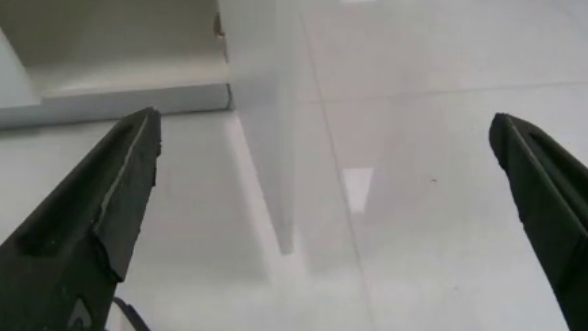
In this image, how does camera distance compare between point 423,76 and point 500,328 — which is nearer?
point 500,328

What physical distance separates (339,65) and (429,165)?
34.8 centimetres

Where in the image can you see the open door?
[257, 54]

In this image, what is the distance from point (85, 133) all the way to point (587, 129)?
1122 mm

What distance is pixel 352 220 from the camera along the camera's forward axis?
847 millimetres

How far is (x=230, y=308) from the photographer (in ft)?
2.439

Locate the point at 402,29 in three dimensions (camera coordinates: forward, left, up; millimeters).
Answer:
(1192, -294, 375)

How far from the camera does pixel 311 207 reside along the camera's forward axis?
0.863 m

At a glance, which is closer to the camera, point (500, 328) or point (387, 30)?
point (500, 328)

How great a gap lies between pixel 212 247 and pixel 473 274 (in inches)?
18.24

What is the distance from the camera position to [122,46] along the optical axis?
3.022ft

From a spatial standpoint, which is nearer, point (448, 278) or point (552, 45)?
point (448, 278)

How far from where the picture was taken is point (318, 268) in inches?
31.13

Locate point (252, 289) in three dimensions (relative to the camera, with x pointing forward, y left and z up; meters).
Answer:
(0.764, 0.072, -0.209)

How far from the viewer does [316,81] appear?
106.5cm

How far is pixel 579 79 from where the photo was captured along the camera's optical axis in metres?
1.095

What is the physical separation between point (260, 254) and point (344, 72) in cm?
51.6

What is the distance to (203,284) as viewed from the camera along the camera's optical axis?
766 mm
